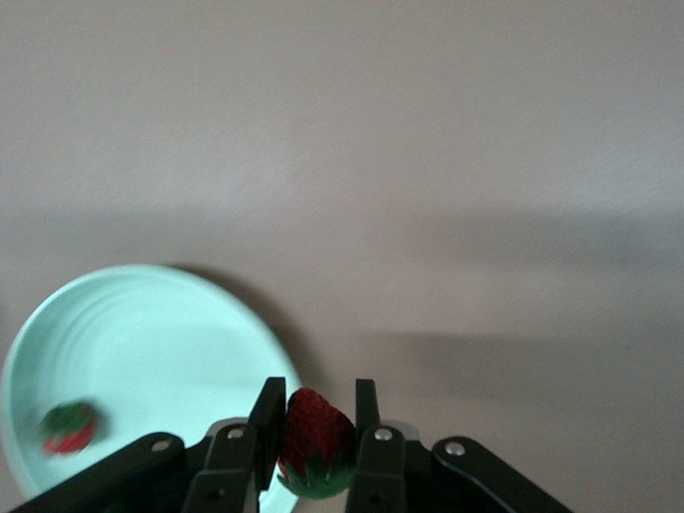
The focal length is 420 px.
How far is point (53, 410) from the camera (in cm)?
26.2
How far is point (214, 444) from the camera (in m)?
0.112
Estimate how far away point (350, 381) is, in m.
0.254
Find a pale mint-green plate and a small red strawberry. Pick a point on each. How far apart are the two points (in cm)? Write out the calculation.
Pale mint-green plate: pixel (151, 342), depth ≈ 26.6 cm
Small red strawberry: pixel (70, 424), depth ≈ 25.9 cm
Offset across the image ≈ 7.0 cm
Depth offset = 26.6 - 25.9 = 0.7 cm
Straight-line distance = √(offset across the image² + depth offset²) = √(7.0² + 0.7²) = 7.0 cm
